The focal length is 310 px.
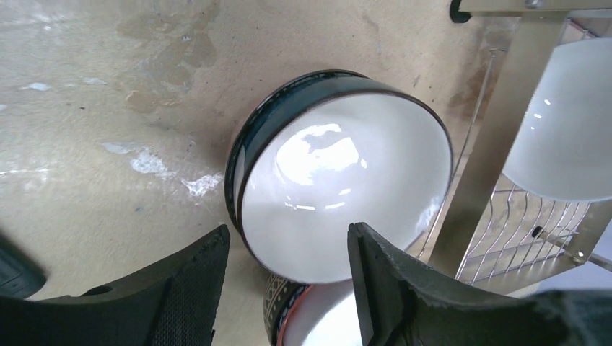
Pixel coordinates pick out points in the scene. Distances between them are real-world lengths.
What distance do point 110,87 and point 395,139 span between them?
0.498 ft

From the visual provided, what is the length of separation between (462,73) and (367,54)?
0.382 ft

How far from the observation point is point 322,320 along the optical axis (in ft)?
0.587

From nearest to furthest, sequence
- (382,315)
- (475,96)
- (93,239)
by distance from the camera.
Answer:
(382,315) → (93,239) → (475,96)

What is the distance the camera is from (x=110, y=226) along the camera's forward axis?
187 millimetres

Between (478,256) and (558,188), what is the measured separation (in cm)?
25.2

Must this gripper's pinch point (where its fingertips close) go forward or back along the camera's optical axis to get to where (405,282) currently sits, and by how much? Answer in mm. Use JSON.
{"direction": "back", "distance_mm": 69}

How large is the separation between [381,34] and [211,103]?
0.133 metres

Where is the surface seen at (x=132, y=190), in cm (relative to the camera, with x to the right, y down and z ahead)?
(-10.7, 0.9, 18.5)

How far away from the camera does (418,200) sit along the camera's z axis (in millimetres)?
176

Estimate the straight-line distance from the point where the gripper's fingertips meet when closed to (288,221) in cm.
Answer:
1.7

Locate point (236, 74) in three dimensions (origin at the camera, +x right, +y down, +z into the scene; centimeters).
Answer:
(-4.5, -6.2, 18.8)

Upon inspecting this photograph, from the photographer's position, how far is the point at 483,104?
32.2cm

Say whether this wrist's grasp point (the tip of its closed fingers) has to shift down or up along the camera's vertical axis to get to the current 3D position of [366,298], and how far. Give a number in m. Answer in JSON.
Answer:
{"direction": "down", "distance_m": 0.023}

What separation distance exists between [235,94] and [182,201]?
0.078m

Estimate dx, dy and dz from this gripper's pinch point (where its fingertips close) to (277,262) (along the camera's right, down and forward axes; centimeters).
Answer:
(-0.9, 1.8, 0.6)

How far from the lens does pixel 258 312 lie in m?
0.281

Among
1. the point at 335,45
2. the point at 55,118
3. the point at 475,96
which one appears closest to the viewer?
the point at 55,118

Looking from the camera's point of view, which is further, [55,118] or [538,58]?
[538,58]

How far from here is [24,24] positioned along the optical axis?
0.136 metres

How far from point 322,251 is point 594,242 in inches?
20.20

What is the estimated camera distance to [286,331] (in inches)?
7.68

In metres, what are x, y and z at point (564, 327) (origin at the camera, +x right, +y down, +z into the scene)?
(0.028, 0.017, 0.034)

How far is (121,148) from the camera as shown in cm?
17.3

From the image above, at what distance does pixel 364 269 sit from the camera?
12.4 cm

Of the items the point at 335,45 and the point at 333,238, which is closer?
the point at 333,238

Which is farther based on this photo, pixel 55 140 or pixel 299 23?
pixel 299 23
